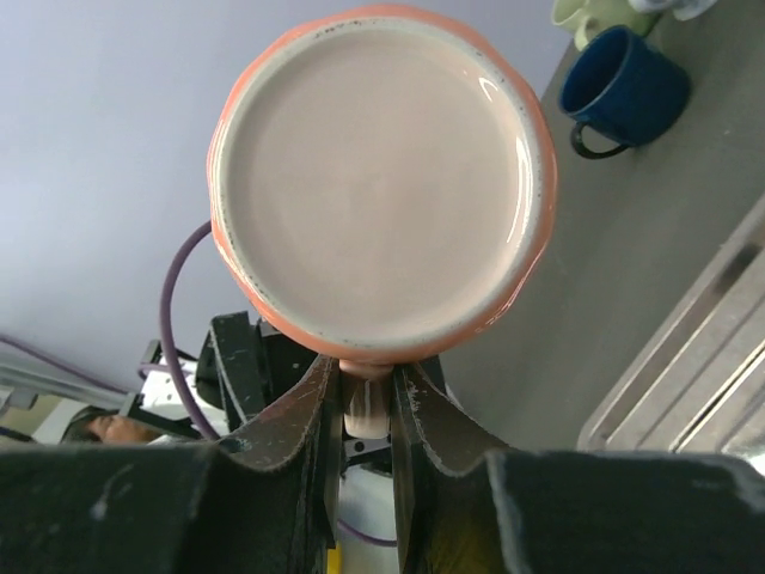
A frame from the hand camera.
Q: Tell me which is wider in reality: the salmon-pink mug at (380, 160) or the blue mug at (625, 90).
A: the blue mug
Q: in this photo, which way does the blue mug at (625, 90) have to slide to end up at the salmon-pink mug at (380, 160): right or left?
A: left
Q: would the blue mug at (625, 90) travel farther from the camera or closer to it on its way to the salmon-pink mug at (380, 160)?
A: closer
